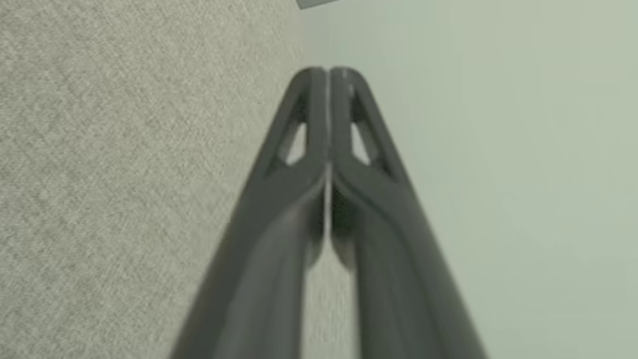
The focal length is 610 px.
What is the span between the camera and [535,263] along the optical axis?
3.547ft

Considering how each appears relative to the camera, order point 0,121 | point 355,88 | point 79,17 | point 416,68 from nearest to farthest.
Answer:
point 355,88
point 0,121
point 79,17
point 416,68

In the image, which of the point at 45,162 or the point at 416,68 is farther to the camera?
the point at 416,68

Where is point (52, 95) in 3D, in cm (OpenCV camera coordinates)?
(-8.8, -2.7, 19.8)

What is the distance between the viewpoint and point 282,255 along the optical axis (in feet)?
0.23

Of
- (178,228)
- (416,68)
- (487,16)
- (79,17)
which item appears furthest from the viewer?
(416,68)

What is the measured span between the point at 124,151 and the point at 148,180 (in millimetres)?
17

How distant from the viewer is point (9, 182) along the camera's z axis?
0.18 metres

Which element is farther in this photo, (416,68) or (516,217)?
(516,217)

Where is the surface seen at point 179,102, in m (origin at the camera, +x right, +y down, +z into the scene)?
(-0.061, -0.034, 0.264)

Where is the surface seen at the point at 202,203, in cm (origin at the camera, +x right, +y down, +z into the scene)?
(-5.1, 1.0, 27.1)

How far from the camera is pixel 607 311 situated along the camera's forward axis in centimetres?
114.5

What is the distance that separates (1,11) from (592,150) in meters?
0.87

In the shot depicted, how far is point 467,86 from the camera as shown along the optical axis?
840 millimetres

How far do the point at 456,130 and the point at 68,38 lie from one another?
75.0 cm

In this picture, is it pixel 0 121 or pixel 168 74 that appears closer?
pixel 0 121

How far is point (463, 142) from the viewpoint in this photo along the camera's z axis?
91.2 cm

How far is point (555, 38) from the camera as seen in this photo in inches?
30.35

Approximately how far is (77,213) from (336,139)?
0.486 ft

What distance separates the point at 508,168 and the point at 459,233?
0.529 feet

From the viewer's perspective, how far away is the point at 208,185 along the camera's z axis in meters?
0.28

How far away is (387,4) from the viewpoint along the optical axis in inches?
30.31

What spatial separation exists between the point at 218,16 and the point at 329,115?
0.24 meters
